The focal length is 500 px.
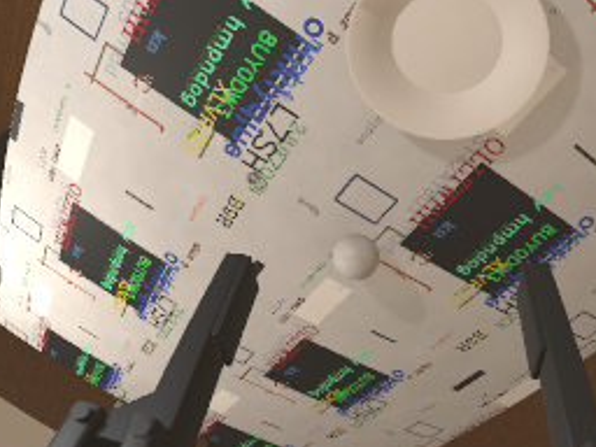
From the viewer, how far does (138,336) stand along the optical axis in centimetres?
75.1

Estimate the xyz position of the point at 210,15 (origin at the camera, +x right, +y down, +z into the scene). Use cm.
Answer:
(-8.5, -17.9, 41.2)

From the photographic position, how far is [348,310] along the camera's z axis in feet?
2.005

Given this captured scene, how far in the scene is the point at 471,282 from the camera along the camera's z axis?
0.545 m

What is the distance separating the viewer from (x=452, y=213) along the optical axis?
0.489 m

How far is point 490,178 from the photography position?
17.87 inches

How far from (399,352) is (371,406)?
0.156 metres

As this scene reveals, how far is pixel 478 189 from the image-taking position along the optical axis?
0.465 metres

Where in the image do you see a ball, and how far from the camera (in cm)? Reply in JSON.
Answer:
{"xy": [355, 257], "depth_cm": 49.4}

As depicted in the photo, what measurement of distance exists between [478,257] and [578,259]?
11.9 centimetres

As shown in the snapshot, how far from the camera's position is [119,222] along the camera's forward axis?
0.599 metres

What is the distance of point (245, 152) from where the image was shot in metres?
0.494

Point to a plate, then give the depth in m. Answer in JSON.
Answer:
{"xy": [448, 43], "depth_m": 0.377}

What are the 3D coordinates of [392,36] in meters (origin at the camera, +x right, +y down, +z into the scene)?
(0.075, -0.155, 0.385)

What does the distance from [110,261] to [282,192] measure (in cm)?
29.2
